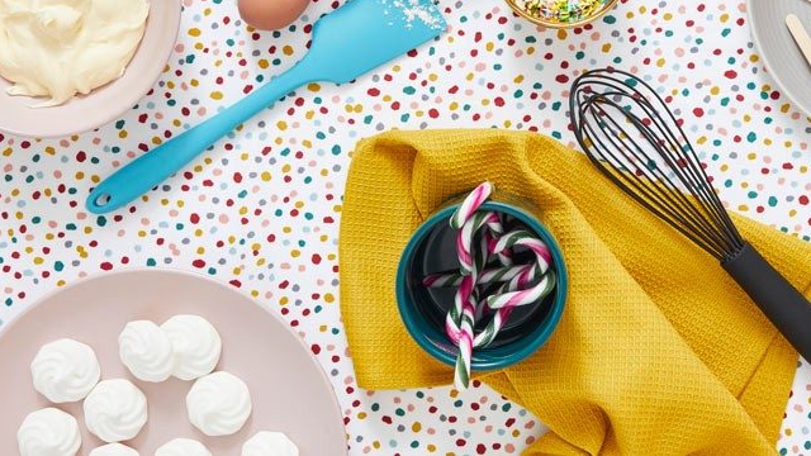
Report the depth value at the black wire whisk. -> By my estimate, the black wire whisk is 106.2 cm from the camera.
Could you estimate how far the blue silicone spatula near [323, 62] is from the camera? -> From the viewpoint of this photo, the blue silicone spatula near [323, 62] is 105.3 cm away.
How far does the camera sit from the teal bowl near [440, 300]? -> By my estimate, the teal bowl near [440, 300] is 101.6 cm from the camera.
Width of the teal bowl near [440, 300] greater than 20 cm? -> no
